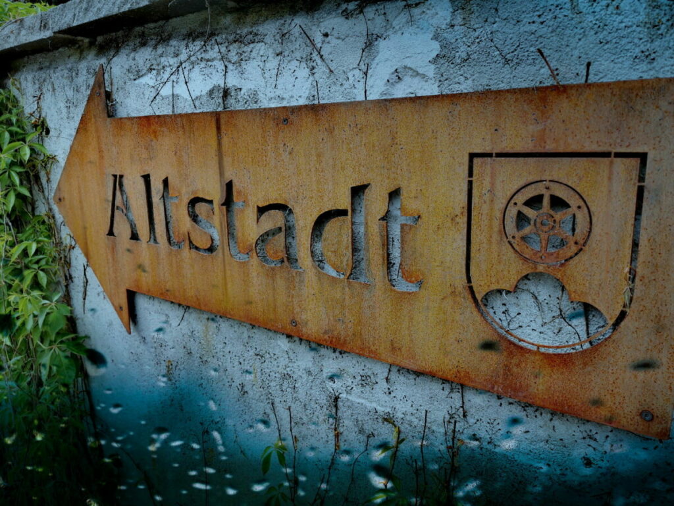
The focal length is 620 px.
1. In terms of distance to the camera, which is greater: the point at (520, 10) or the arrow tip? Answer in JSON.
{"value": "arrow tip"}
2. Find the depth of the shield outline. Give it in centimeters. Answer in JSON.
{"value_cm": 75.6}
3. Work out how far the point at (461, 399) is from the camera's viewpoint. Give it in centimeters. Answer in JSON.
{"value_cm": 94.2}
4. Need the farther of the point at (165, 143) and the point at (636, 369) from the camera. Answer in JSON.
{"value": "point at (165, 143)"}
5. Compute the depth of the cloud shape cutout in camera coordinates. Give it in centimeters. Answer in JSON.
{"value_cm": 84.4}
